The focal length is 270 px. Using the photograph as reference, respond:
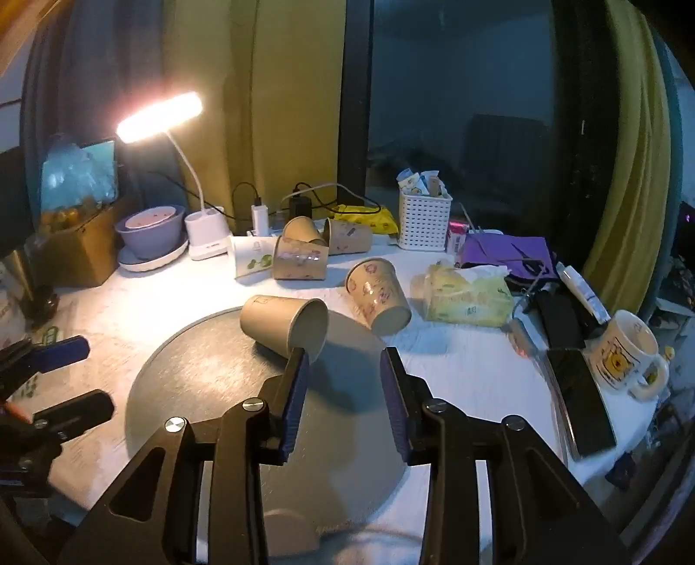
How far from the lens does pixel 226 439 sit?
0.06 metres

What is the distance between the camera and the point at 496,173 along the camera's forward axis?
0.68m

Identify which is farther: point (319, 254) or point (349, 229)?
point (349, 229)

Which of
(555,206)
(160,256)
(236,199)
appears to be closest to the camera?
(160,256)

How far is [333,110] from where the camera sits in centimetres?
44.1

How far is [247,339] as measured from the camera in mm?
313

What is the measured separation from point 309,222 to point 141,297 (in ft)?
1.12

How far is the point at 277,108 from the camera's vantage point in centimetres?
42.2

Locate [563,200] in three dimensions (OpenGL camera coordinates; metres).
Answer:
(0.832, 0.321, -0.726)

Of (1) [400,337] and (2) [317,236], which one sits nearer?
(1) [400,337]

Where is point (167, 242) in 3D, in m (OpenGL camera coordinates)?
(-0.362, 0.085, -0.455)

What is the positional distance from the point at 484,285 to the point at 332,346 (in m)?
0.21

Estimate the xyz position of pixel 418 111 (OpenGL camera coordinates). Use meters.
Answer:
(0.178, 0.421, -0.533)

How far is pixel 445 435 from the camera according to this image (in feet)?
0.20

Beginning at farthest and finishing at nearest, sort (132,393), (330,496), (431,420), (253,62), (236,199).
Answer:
1. (236,199)
2. (253,62)
3. (132,393)
4. (330,496)
5. (431,420)

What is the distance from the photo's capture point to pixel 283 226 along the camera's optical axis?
55.1 centimetres

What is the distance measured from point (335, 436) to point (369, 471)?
0.149ft

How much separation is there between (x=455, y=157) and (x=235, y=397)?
0.73 meters

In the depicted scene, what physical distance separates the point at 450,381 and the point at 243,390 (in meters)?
0.22

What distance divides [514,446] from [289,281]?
15.98 inches

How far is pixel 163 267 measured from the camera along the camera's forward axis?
1.478 ft

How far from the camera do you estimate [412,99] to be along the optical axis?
51.3 cm

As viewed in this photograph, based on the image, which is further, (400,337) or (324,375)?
(400,337)
